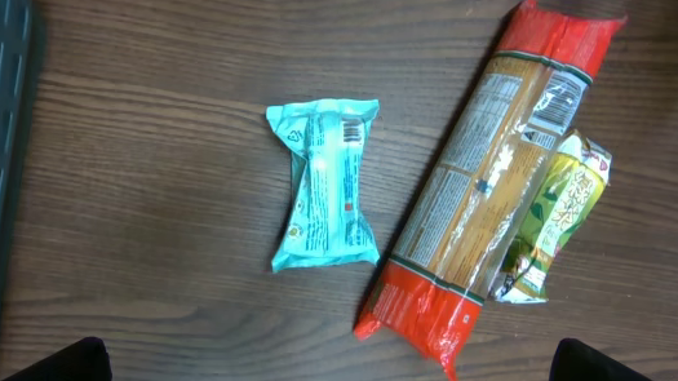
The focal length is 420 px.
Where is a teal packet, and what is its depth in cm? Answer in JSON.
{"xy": [323, 127], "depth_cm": 30.2}
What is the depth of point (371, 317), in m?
0.32
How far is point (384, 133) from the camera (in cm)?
34.1
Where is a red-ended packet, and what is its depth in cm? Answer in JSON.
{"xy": [486, 176], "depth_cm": 30.4}
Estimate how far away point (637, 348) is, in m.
0.37
